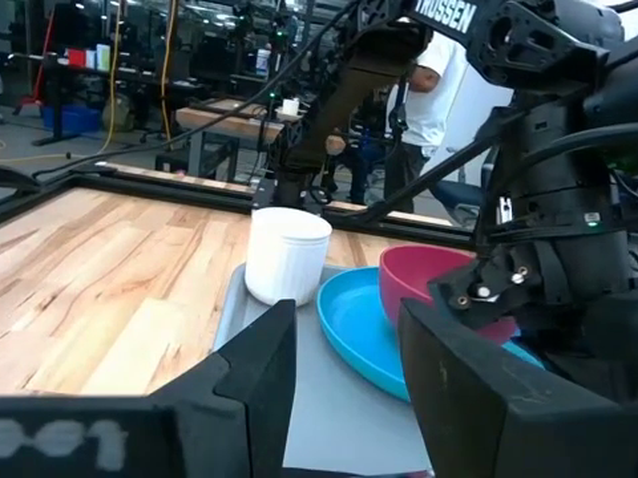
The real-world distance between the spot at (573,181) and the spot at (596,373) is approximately four inches.
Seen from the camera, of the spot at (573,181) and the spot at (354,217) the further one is the spot at (354,217).
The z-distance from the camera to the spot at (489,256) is ten inches.
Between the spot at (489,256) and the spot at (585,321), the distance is two inches.
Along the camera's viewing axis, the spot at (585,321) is eight inches out.
